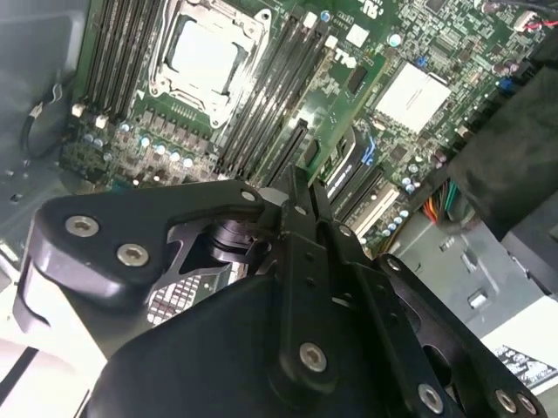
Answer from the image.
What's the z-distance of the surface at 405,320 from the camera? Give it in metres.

0.086 m.

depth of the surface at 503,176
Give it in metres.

0.228 m.

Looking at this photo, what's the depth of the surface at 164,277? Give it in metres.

0.093 m.

